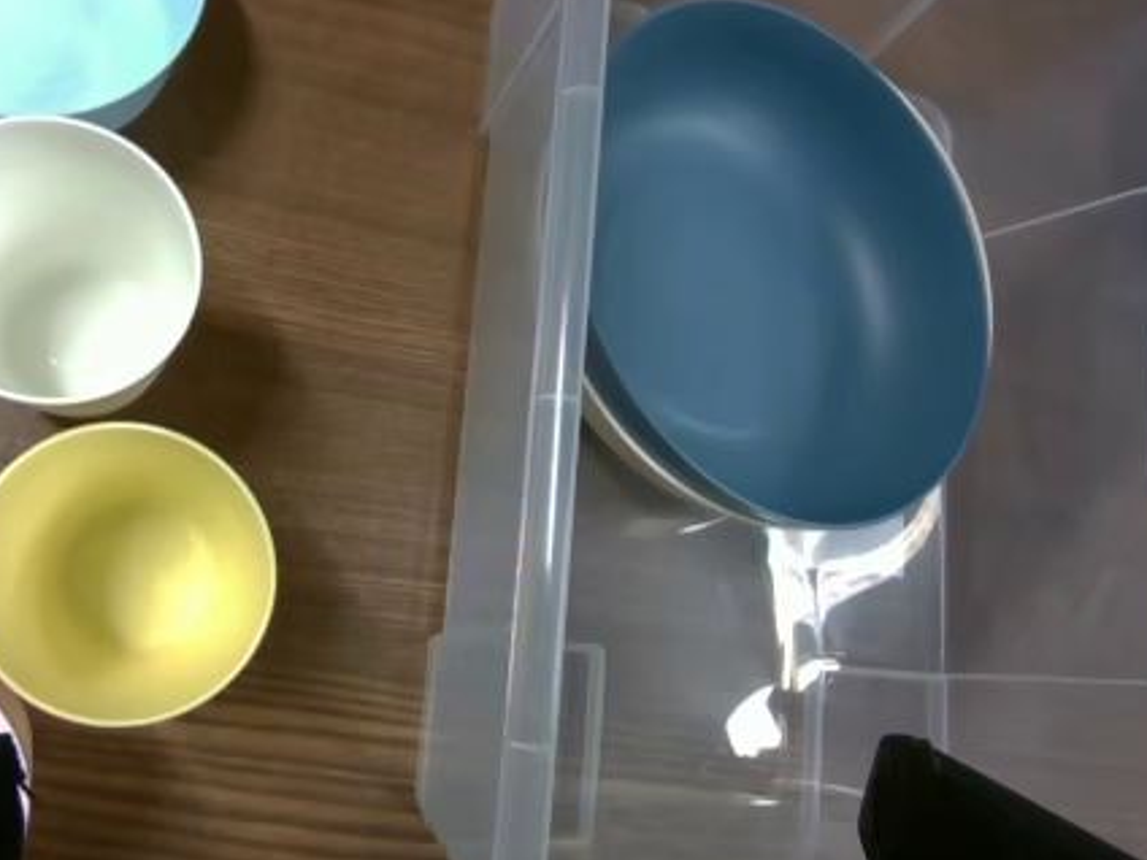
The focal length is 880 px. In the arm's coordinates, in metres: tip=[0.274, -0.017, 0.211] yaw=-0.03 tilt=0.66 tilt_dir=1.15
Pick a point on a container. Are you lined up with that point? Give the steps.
Container: pixel (683, 663)
Spot straight below the gripper: (261, 650)
Error right in the picture ≈ 0.167 m
Error up in the picture ≈ -0.006 m
Picture right, in the arm's axes = (cos(yaw), sin(yaw)) = (cos(-0.03), sin(-0.03)) = (1.000, -0.030)
Picture up, in the arm's axes = (-sin(yaw), cos(yaw)) = (0.030, 1.000)
Move = error right × picture right + error up × picture up = 0.167 × (1.000, -0.030) + (-0.006) × (0.030, 1.000) = (0.167, -0.011) m
Goal = tip + move = (0.274, -0.017) + (0.167, -0.011) = (0.441, -0.028) m
Length of the move = √(0.167² + (-0.011)²) = 0.167 m
Lined up (within 0.02 m)? 0.167 ≥ 0.02, so no
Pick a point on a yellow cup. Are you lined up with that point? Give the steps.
Yellow cup: pixel (117, 569)
Spot straight below the gripper: (261, 650)
Error right in the picture ≈ -0.050 m
Error up in the picture ≈ 0.027 m
Picture right, in the arm's axes = (cos(yaw), sin(yaw)) = (cos(-0.03), sin(-0.03)) = (1.000, -0.030)
Picture up, in the arm's axes = (-sin(yaw), cos(yaw)) = (0.030, 1.000)
Move = error right × picture right + error up × picture up = -0.050 × (1.000, -0.030) + 0.027 × (0.030, 1.000) = (-0.049, 0.029) m
Goal = tip + move = (0.274, -0.017) + (-0.049, 0.029) = (0.225, 0.012) m
Length of the move = √((-0.049)² + 0.029²) = 0.057 m
Lined up (within 0.02 m)? 0.057 ≥ 0.02, so no
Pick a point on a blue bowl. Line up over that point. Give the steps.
Blue bowl: pixel (791, 317)
Spot straight below the gripper: (261, 650)
Error right in the picture ≈ 0.212 m
Error up in the picture ≈ 0.138 m
Picture right, in the arm's axes = (cos(yaw), sin(yaw)) = (cos(-0.03), sin(-0.03)) = (1.000, -0.030)
Picture up, in the arm's axes = (-sin(yaw), cos(yaw)) = (0.030, 1.000)
Move = error right × picture right + error up × picture up = 0.212 × (1.000, -0.030) + 0.138 × (0.030, 1.000) = (0.216, 0.132) m
Goal = tip + move = (0.274, -0.017) + (0.216, 0.132) = (0.490, 0.115) m
Length of the move = √(0.216² + 0.132²) = 0.253 m
Already lined up (within 0.02 m)? 0.253 ≥ 0.02, so no
